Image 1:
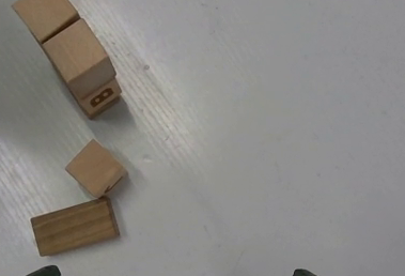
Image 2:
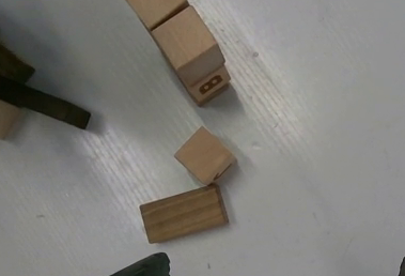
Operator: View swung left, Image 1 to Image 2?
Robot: yes
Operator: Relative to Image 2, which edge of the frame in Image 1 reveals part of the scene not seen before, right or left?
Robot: right
